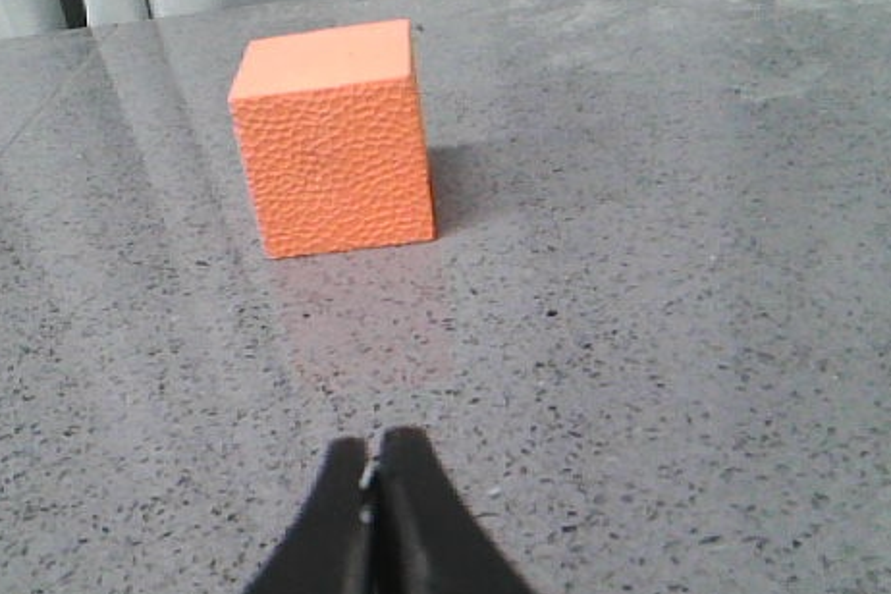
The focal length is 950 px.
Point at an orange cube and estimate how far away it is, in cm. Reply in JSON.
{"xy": [332, 141], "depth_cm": 30.5}
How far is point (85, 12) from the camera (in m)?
0.657
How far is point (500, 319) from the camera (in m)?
0.276
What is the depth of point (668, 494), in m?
0.207
